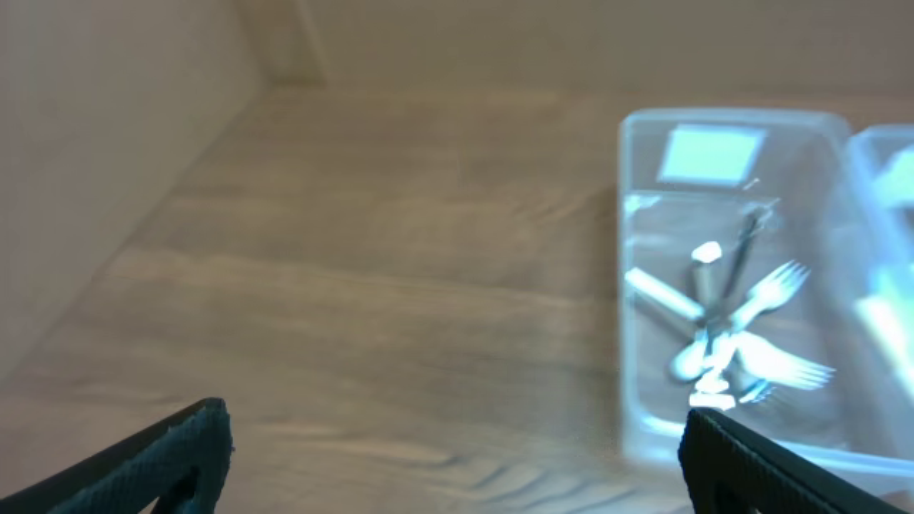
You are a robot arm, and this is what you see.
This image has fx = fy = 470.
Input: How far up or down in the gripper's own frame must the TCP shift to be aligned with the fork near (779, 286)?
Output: 13.6 cm down.
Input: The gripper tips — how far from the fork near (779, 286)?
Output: 43.9 cm.
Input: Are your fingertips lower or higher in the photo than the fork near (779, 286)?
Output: Lower.
